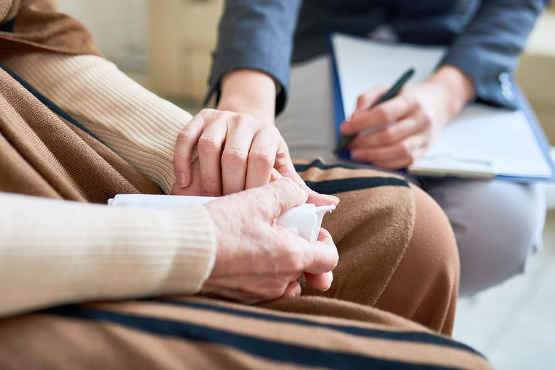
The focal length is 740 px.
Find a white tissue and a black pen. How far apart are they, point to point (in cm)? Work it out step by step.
White tissue: at (287, 220), depth ≈ 48.8 cm
Black pen: at (380, 101), depth ≈ 70.6 cm
Offset across the image ≈ 13.7 cm
Depth offset = 70.6 - 48.8 = 21.8 cm
Distance = √(offset across the image² + depth offset²) = √(13.7² + 21.8²) = 25.7 cm
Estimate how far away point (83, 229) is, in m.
0.429
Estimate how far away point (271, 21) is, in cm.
70.8
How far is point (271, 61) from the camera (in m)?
0.674
